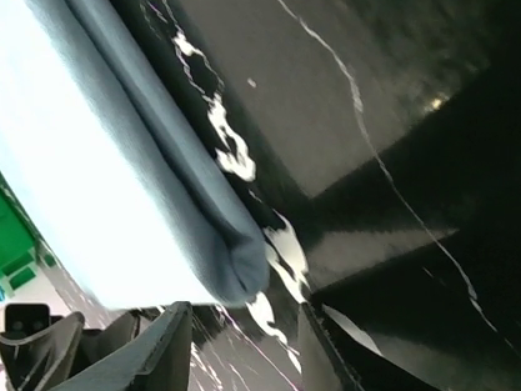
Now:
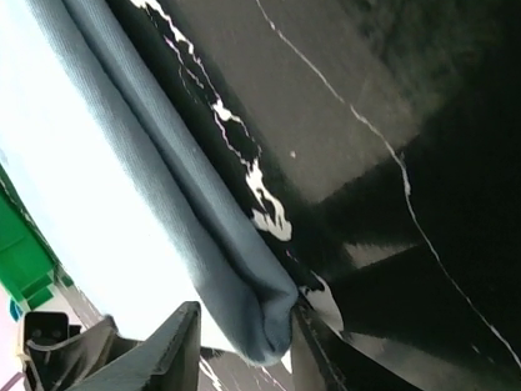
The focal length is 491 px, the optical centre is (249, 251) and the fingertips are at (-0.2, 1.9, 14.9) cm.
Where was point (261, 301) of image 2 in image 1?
[230, 246]
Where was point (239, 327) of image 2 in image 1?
[212, 272]
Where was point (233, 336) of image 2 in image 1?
[207, 281]
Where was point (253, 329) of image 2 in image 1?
[223, 271]
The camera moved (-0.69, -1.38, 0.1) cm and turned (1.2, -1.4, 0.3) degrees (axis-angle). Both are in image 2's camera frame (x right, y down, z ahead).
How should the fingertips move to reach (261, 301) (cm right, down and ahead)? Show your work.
Same point in image 1: (230, 246)
Lens distortion: small
Corrected for the turn = (230, 246) rotated by (-1.2, 1.4, -0.3) degrees = (242, 256)
Parallax in y = 256 - 301 = -45 px
Pixels from centre = 256 - 251 = 5 px
Depth = (focal length * move down - pixels from centre * move ahead) / parallax = (491 * (-1.38) - 5 * 0.1) / (-45) = (-677.58 - 0.5) / (-45) = -678.08 / (-45) = 15.1 cm
Right of the camera = (x - centre x) * depth / focal length = (261 - 249) * 15.1 / 491 = 0.4 cm
Down from the camera = (y - centre y) * depth / focal length = (301 - 251) * 15.1 / 491 = 1.5 cm
From the fingertips = (right, down, depth) - fingertips = (0.4, 1.5, 15.1) - (-0.2, 1.9, 14.9) = (0.6, -0.4, 0.2) cm
Would the fingertips close on that exact spot? yes
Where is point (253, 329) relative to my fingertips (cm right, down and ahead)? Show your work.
Same point in image 1: (223, 271)
Lens distortion: small
Corrected for the turn = (223, 271) rotated by (-1.2, 1.4, -0.3) degrees = (235, 281)
Parallax in y = 281 - 329 = -48 px
Pixels from centre = 281 - 251 = 30 px
Depth = (focal length * move down - pixels from centre * move ahead) / parallax = (491 * (-1.38) - 30 * 0.1) / (-48) = (-677.58 - 3) / (-48) = -680.58 / (-48) = 14.2 cm
Right of the camera = (x - centre x) * depth / focal length = (253 - 249) * 14.2 / 491 = 0.1 cm
Down from the camera = (y - centre y) * depth / focal length = (329 - 251) * 14.2 / 491 = 2.3 cm
From the fingertips = (right, down, depth) - fingertips = (0.1, 2.3, 14.2) - (-0.2, 1.9, 14.9) = (0.3, 0.4, -0.7) cm
Would the fingertips close on that exact spot? yes
